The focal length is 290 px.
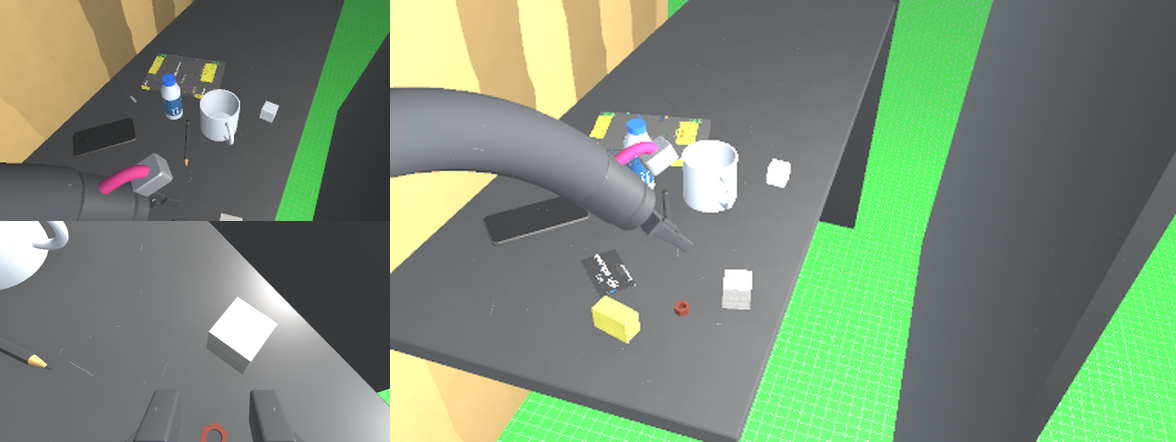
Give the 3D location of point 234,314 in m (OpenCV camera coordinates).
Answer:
(0.032, -0.013, 0.228)

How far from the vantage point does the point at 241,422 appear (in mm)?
235

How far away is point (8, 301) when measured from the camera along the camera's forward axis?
0.275m

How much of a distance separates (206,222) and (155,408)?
25.9 centimetres

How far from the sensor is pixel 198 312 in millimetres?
272

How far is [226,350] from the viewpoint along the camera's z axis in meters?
0.229

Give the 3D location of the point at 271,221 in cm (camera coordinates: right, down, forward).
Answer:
(17.3, -24.9, 64.3)

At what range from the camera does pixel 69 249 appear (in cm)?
29.8

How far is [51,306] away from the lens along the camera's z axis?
0.274 meters

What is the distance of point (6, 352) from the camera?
24.9 cm

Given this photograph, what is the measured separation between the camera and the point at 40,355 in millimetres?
256

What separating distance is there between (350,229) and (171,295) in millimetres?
386

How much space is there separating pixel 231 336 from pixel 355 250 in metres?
0.410

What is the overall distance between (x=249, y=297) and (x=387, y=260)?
1.094 feet

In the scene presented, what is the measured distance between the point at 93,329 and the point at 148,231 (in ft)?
0.390

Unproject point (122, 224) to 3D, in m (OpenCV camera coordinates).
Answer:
(-0.076, -0.112, 0.311)

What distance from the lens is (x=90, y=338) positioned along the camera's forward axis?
10.31 inches
